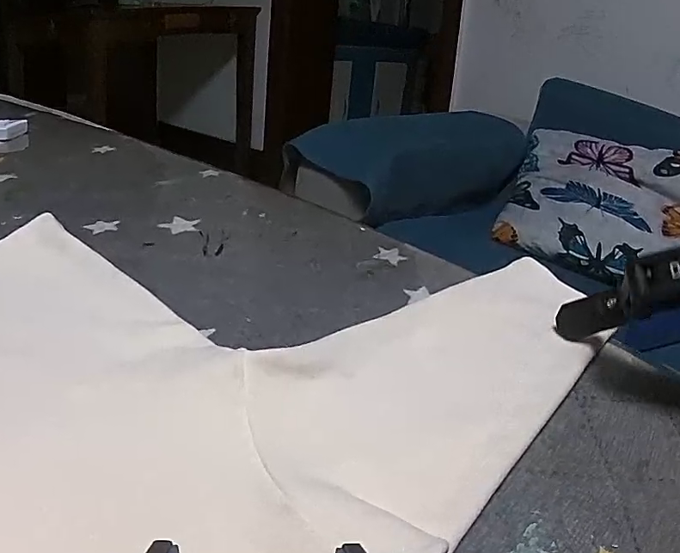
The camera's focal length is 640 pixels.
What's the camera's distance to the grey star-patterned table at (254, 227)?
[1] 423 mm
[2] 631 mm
[1]
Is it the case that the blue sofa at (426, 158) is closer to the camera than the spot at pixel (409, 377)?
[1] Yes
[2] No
[2]
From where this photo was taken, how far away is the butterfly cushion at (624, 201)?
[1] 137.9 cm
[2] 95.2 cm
[1]
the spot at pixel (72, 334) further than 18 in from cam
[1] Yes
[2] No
[2]
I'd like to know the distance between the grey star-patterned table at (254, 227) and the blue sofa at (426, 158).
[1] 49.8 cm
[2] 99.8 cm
[2]
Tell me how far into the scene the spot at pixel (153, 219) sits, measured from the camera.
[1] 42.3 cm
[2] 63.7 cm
[1]
